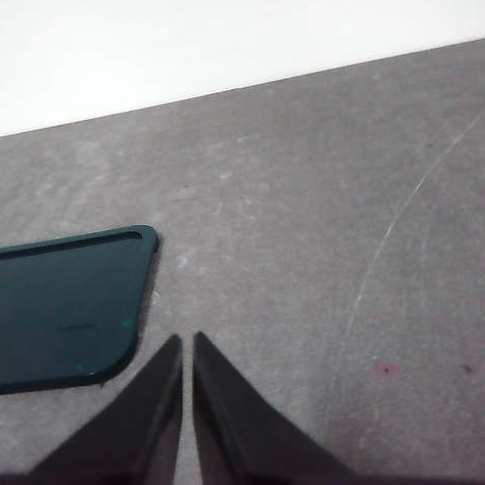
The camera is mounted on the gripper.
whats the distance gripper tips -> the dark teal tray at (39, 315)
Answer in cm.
approx 24.3 cm
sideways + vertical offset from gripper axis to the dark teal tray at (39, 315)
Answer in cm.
10.7 cm left / 10.4 cm down
